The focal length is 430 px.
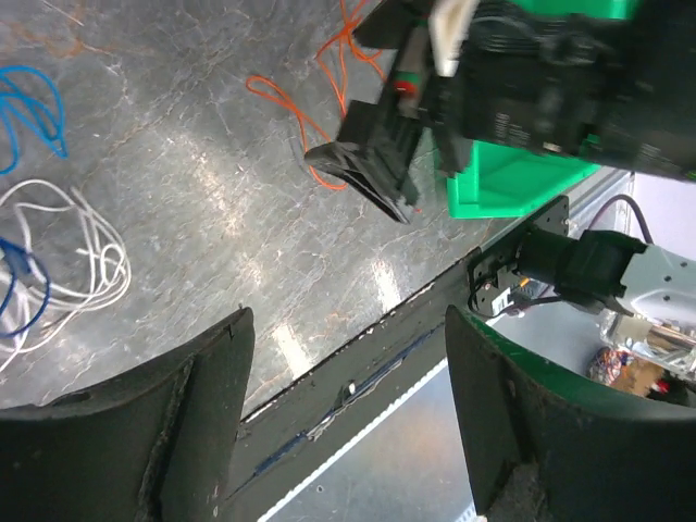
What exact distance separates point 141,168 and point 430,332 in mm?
346

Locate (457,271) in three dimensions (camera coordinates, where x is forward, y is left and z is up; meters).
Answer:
(0.492, -0.118, -0.011)

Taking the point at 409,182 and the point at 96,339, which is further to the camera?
the point at 96,339

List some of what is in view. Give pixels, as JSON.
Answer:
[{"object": "thin white wires", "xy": [90, 253]}]

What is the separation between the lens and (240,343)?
5.08 inches

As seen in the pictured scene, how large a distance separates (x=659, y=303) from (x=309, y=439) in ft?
1.182

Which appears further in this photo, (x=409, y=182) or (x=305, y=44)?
(x=305, y=44)

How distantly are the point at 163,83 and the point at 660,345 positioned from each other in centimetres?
86.2

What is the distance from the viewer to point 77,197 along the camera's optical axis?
0.247 m

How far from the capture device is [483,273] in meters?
0.510

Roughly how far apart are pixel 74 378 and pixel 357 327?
237mm

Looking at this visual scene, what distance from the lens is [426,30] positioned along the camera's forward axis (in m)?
0.161

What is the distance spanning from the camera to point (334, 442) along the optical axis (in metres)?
0.450

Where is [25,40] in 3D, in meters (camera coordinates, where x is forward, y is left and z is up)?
(0.216, 0.168, 0.113)

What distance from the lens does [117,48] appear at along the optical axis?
23.9cm

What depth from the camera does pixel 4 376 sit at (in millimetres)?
255

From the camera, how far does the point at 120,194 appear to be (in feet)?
0.860

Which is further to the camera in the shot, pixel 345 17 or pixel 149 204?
pixel 345 17
